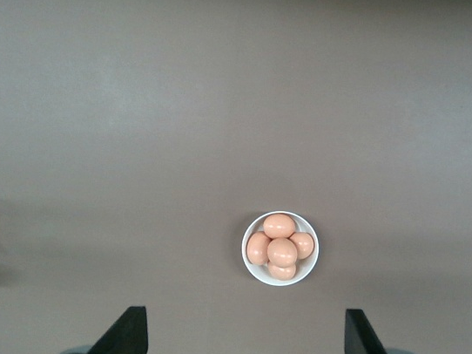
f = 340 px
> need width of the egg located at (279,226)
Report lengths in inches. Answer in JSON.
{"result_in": 1.9}
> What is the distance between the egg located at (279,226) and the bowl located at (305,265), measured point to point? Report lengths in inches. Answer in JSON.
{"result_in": 3.1}
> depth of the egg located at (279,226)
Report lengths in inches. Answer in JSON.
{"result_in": 20.5}
